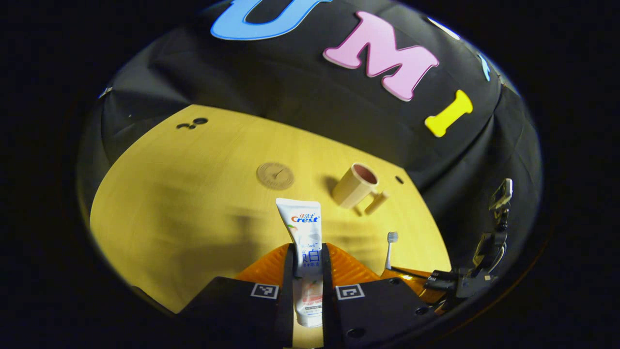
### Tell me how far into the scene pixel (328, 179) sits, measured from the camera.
44.6 cm

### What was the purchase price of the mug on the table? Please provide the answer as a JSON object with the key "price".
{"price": "cannot be determined from the photo"}

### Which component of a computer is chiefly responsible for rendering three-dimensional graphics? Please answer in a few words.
The graphics processing unit (GPU)

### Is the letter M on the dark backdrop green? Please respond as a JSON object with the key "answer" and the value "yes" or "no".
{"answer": "no"}

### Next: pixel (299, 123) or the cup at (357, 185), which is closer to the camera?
the cup at (357, 185)

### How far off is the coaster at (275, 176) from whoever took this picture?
36.9 cm

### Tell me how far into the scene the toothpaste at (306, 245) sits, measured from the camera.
12.3 cm

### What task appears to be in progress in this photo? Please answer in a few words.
Handling toothbrushing items

